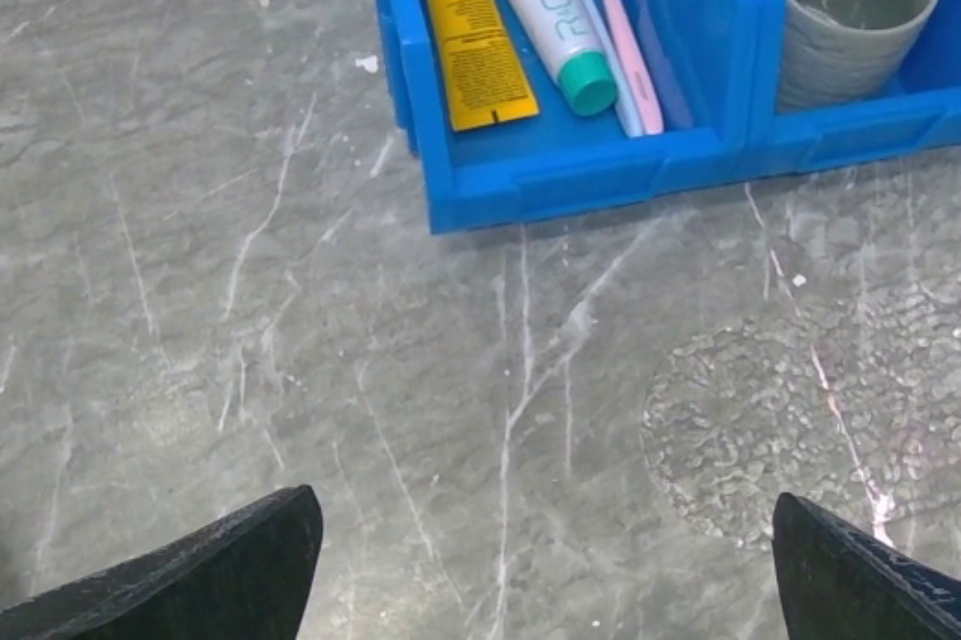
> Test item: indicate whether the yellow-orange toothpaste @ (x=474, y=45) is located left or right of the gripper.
Left
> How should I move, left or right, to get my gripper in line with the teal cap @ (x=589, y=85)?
Right
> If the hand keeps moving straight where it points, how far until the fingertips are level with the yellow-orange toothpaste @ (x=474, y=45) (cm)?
33.5 cm
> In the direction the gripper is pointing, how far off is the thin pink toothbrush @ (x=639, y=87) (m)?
0.328 m
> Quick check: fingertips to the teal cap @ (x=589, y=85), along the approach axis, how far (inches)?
12.1 in
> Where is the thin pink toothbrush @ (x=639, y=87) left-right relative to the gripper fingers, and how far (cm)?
Right by 3.7 cm
